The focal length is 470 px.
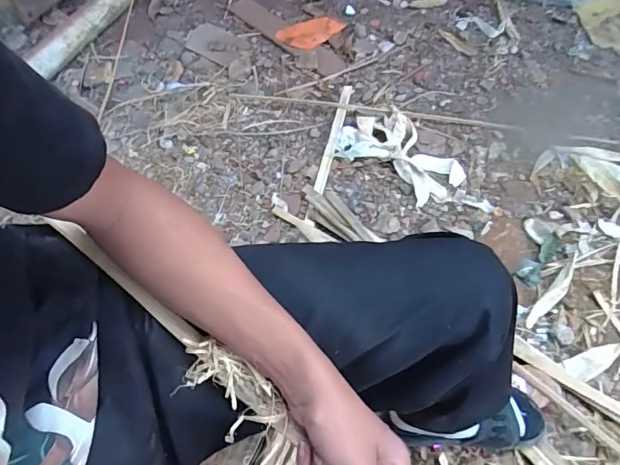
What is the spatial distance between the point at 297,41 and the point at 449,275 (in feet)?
3.852

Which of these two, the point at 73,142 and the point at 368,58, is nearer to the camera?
the point at 73,142

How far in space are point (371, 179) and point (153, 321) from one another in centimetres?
80.0

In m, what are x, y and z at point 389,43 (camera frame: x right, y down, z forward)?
(0.236, -0.563, 1.404)

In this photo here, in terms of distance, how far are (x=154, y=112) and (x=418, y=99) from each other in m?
0.718

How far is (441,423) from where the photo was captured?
2.158 ft

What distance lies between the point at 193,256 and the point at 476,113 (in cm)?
107.7

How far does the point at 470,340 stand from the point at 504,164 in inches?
33.92

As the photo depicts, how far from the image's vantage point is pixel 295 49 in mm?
1355

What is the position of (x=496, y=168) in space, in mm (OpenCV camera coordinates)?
(447, -155, 1140)

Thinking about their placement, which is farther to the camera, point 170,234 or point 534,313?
point 534,313

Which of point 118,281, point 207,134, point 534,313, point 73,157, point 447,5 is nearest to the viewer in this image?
point 73,157

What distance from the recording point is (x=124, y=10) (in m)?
1.430

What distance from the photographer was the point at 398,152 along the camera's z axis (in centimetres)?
114.1

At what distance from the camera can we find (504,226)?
40.94 inches

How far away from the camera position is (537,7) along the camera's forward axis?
58.16 inches

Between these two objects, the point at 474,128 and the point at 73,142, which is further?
the point at 474,128

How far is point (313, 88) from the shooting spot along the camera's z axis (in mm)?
1313

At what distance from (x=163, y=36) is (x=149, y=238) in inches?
51.14

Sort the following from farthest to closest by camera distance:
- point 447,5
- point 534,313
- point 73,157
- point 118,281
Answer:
point 447,5 → point 534,313 → point 118,281 → point 73,157

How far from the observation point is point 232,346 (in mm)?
378

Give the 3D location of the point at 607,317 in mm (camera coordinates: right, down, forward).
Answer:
(573, 163, 923)

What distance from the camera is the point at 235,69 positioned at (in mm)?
1344
